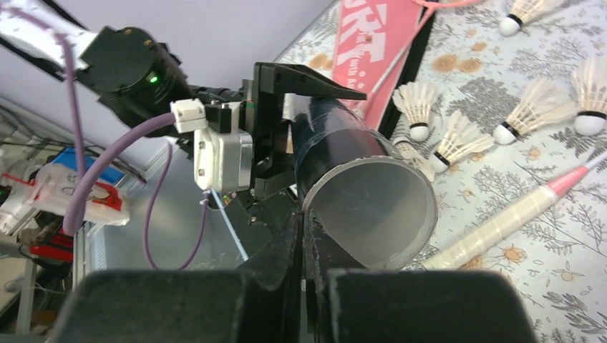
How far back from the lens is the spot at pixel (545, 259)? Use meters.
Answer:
Close to 0.329 m.
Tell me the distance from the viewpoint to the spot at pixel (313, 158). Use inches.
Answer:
Close to 6.4 in.
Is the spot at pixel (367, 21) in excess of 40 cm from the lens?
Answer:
yes
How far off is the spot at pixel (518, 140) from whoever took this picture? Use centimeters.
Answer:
About 39.9 cm.
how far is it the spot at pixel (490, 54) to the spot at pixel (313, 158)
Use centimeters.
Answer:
~46.0 cm
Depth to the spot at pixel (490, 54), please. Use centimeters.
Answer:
It's 47.7 cm away.
